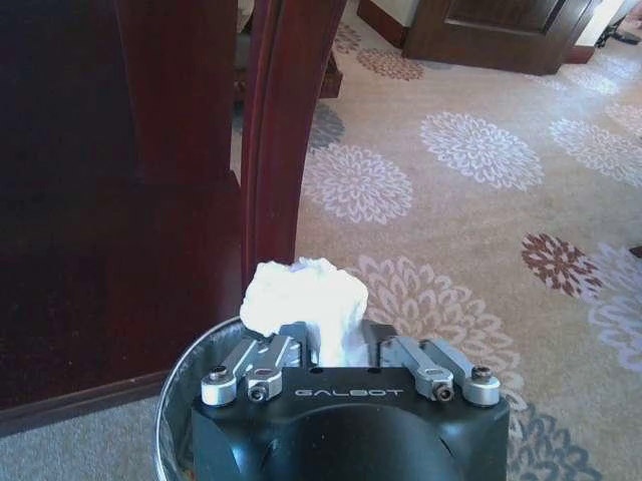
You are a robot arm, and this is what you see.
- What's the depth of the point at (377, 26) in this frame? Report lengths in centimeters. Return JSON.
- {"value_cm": 191.8}
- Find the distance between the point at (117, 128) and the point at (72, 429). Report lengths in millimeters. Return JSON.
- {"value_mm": 493}
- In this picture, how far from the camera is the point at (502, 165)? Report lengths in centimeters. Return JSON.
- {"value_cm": 127.8}
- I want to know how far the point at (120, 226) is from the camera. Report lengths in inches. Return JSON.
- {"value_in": 28.0}
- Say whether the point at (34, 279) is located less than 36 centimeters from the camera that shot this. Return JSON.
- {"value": false}
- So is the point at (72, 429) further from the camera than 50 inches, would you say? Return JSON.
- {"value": false}
